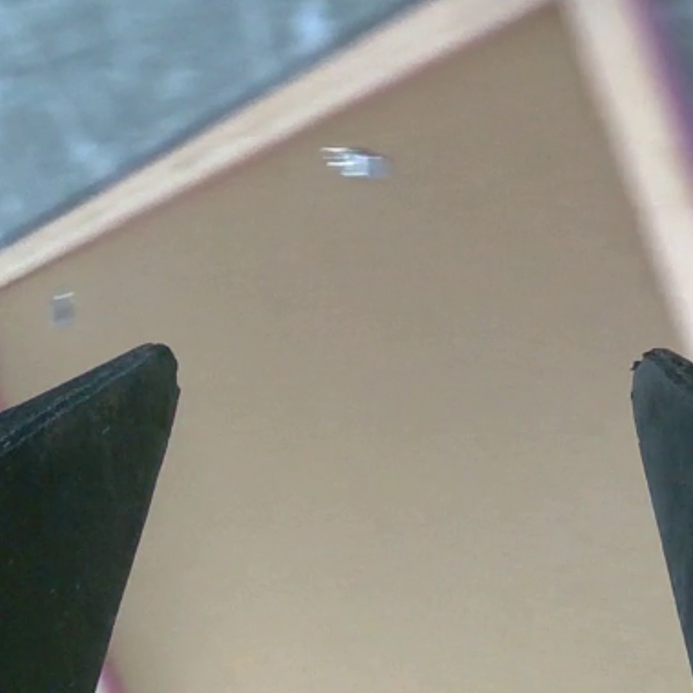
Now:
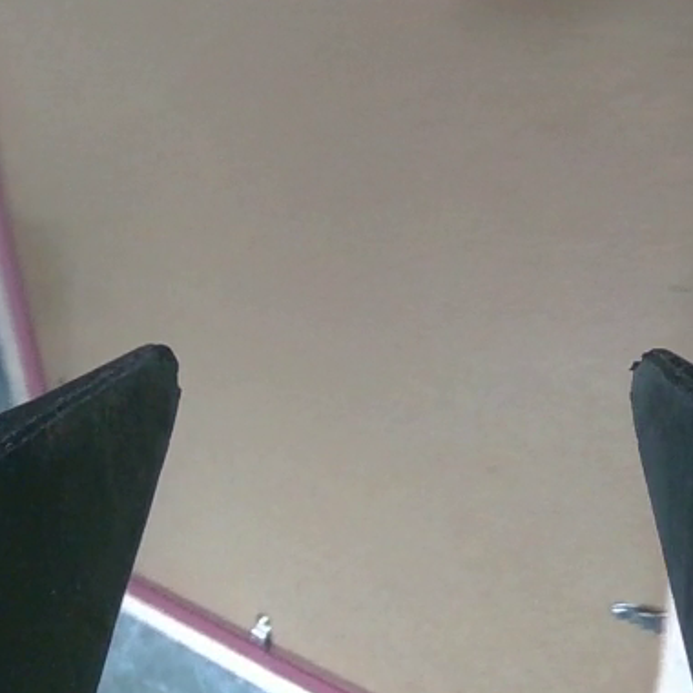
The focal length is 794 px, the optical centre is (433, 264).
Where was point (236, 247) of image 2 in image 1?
[268, 434]
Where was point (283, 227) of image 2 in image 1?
[305, 416]
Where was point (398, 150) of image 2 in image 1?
[390, 348]
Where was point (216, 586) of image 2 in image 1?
out of view
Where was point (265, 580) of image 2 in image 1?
out of view
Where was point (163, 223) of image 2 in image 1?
[207, 417]
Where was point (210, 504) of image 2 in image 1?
[265, 671]
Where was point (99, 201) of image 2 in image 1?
hidden
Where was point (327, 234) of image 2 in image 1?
[341, 420]
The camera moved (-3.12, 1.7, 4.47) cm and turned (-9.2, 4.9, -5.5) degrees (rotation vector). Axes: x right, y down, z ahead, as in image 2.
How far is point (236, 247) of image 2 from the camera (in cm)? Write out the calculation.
In image 1: (268, 434)
Lens distortion: small
With the camera's turn undone = (268, 434) rotated by (9.2, -4.9, 5.5) degrees = (190, 287)
Shift in x = 190 - 236 = -46 px
Pixels from centre = 190 - 433 = -243 px
Depth = (focal length * move right - pixels from centre * move ahead) / shift = (794 * (-3.12) - (-243) * 4.47) / (-46) = (-2477.28 - (-1086.21)) / (-46) = -1391.07 / (-46) = 30.2 cm
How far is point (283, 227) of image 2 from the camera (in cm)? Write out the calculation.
In image 1: (305, 416)
Lens distortion: small
With the camera's turn undone = (305, 416) rotated by (9.2, -4.9, 5.5) degrees = (229, 272)
Shift in x = 229 - 283 = -54 px
Pixels from centre = 229 - 433 = -204 px
Depth = (focal length * move right - pixels from centre * move ahead) / shift = (794 * (-3.12) - (-204) * 4.47) / (-54) = (-2477.28 - (-911.88)) / (-54) = -1565.4 / (-54) = 29.0 cm
